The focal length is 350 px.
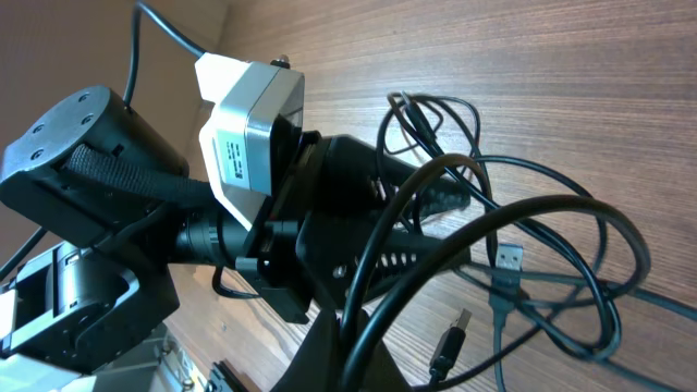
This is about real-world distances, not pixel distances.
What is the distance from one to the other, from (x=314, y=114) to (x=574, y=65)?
36.5 cm

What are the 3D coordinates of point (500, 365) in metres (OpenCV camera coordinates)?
(0.145, 0.160, 0.328)

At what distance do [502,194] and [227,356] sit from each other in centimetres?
53.9

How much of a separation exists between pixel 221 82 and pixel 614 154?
12.66 inches

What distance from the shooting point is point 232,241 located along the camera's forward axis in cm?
19.3

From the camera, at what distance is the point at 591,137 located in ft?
1.025

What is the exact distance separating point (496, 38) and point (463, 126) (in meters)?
0.103

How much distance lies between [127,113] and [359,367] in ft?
0.576

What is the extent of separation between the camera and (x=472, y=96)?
39.8cm

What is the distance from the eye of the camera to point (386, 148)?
46.6 centimetres

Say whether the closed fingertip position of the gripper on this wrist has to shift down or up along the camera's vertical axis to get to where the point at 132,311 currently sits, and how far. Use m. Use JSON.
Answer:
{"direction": "down", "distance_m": 0.033}

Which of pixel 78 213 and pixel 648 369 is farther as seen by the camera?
pixel 648 369

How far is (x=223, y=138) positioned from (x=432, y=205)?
0.373 feet

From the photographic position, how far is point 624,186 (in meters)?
0.291

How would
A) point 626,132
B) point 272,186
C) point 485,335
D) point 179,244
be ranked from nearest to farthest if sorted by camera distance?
1. point 272,186
2. point 179,244
3. point 626,132
4. point 485,335

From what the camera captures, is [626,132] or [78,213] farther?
[626,132]

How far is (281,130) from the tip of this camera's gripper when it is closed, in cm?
8.3

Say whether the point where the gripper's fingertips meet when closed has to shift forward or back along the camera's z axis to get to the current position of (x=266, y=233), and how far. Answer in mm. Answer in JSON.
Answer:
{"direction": "forward", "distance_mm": 74}

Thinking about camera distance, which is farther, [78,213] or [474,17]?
[474,17]

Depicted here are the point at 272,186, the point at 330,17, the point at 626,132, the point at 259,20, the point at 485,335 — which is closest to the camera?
the point at 272,186

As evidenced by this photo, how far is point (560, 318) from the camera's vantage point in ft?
0.998

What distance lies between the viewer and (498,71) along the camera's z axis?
0.383m

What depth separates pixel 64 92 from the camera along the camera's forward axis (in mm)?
716

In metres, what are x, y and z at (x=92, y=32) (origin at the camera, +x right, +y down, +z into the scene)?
(-0.525, -0.338, 0.725)

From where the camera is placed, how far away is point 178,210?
0.204m

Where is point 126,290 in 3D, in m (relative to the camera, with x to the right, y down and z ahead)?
(-0.126, 0.055, 0.202)

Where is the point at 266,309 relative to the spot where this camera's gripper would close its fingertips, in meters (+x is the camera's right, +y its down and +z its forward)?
(-0.128, 0.152, 0.480)
